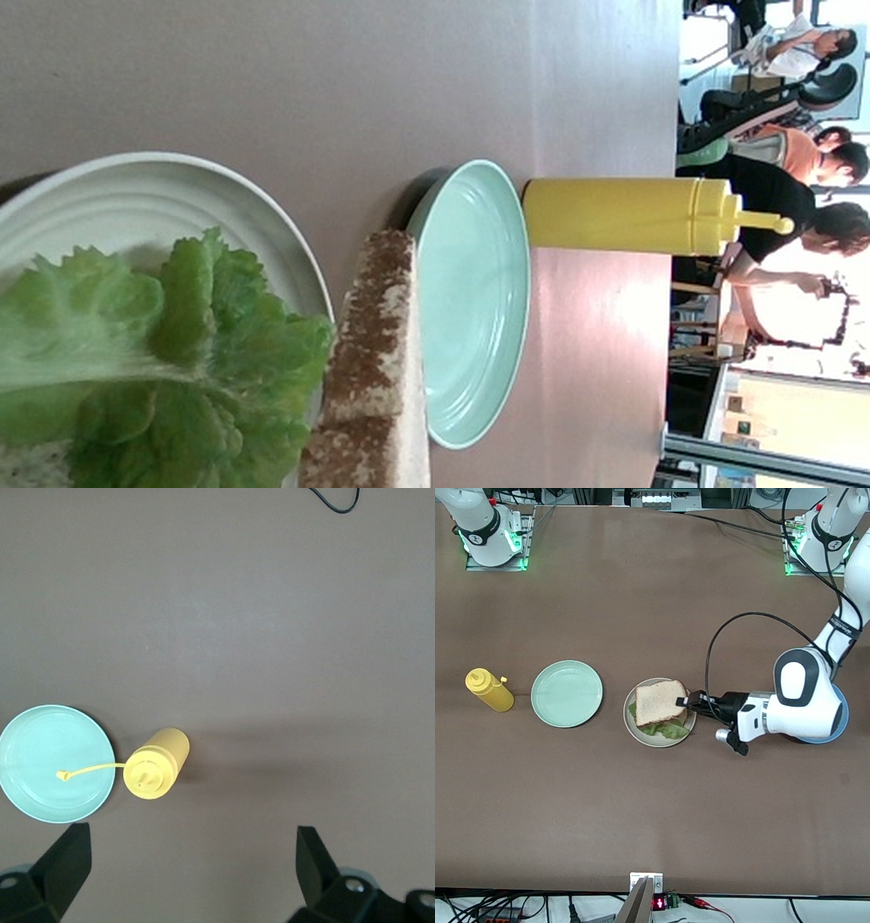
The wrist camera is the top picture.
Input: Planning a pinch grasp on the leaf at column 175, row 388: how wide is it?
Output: 0.105 m
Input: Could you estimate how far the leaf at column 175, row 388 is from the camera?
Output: 0.217 m
